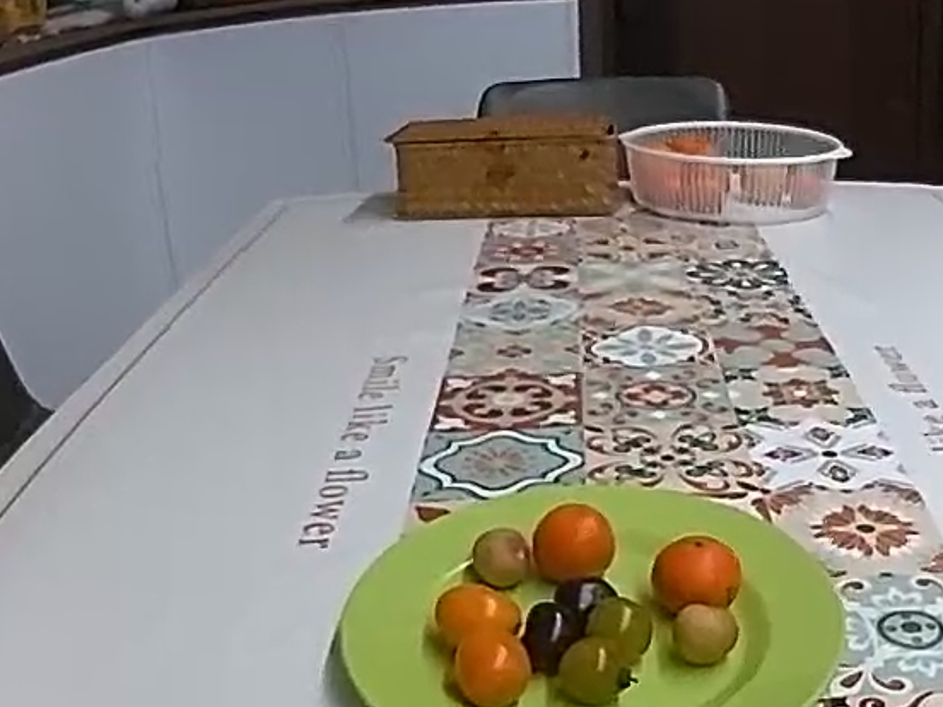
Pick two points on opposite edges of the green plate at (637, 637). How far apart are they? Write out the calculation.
Real size ≈ 21.7 cm
Opposite edges: (337, 637), (843, 637)
Size in the image = 843 − 337 = 506 px
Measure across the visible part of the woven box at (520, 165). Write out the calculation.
Real size ≈ 24.8 cm
Opposite edges: (397, 168), (616, 163)
Size in the image = √((616 − 397)² + (168 − 163)²) = 219 px
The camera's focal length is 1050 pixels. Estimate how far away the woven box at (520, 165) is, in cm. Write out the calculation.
Distance = focal length × real size ÷ size in the image = 1050 × 24.8 ÷ 219 = 118.9 cm
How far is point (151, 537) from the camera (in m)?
0.566
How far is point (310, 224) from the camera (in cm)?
119.6
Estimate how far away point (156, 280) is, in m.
2.006
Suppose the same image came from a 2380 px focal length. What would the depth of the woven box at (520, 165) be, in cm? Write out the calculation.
Distance = focal length × real size ÷ size in the image = 2380 × 24.8 ÷ 219 = 269.5 cm
